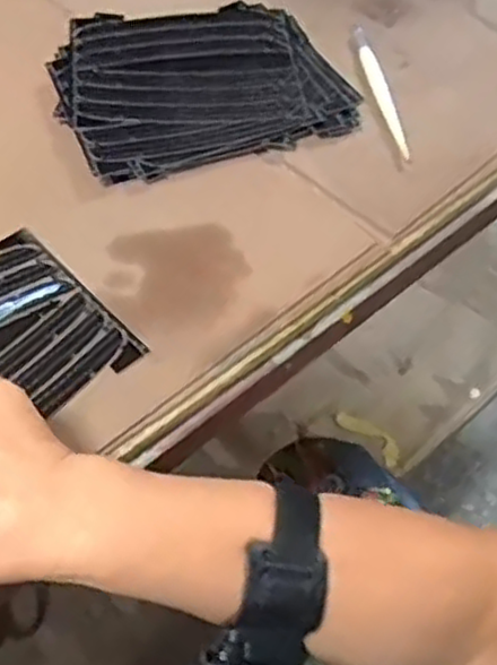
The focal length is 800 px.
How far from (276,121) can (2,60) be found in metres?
0.206

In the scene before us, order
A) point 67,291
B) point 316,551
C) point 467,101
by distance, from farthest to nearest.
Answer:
point 467,101 → point 67,291 → point 316,551

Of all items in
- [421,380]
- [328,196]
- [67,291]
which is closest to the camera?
[67,291]

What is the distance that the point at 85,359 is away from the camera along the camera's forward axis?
0.419m

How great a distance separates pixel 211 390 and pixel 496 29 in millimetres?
377

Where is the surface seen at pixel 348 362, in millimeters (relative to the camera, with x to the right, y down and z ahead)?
(124, 38, 1019)

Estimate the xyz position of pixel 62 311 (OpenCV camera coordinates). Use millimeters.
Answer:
(-104, -12, 438)

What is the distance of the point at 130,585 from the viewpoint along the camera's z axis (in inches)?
12.65

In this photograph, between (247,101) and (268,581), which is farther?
(247,101)

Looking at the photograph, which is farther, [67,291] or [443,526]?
[67,291]

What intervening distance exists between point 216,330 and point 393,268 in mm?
121

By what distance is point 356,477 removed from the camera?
0.662m

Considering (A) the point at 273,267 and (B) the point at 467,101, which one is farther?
(B) the point at 467,101

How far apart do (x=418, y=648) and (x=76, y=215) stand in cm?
30.6

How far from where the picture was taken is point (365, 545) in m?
0.349

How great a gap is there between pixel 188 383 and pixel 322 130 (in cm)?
21.2

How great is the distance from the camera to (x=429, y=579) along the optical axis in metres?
0.348

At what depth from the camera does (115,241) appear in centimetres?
47.2

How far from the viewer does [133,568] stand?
1.049 feet

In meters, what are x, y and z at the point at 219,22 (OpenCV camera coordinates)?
(-0.022, -0.230, 0.594)

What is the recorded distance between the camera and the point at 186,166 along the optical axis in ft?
1.674

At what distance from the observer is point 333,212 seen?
500mm

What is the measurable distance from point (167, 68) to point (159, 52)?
1.9 centimetres
